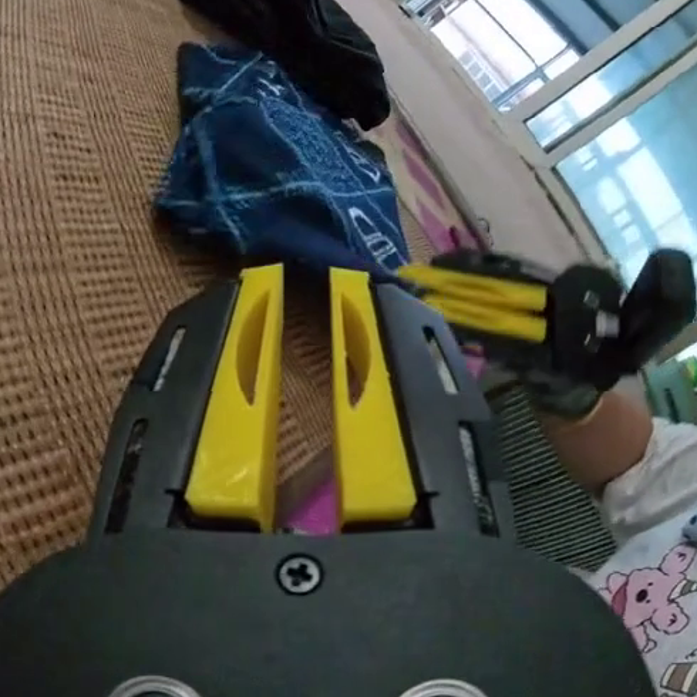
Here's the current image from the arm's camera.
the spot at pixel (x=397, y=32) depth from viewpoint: 129.4 centimetres
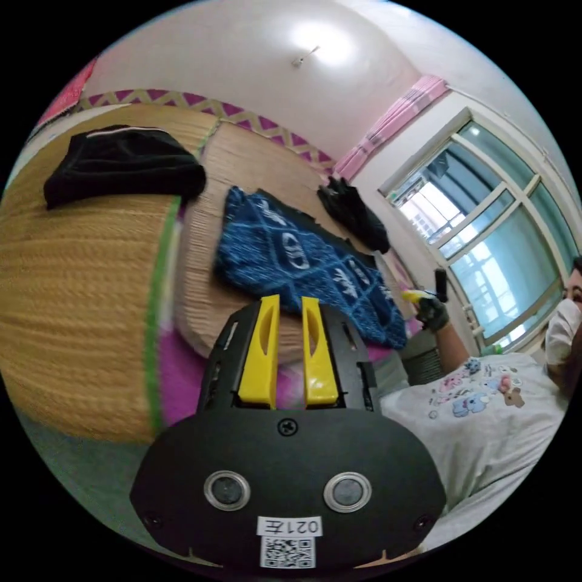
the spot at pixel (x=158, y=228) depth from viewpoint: 21.5 centimetres
